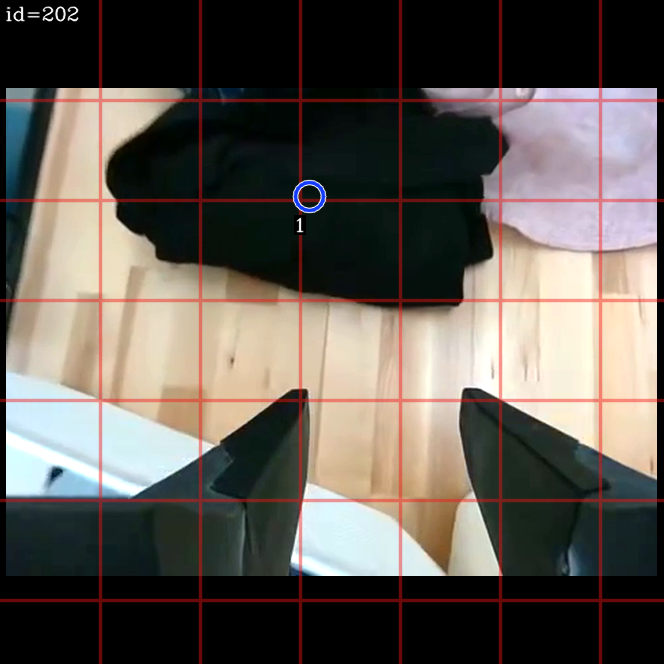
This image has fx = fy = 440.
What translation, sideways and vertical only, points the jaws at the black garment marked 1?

0.033 m to the left, then 0.038 m up.

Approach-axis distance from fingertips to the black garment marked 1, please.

Approximately 0.225 m.

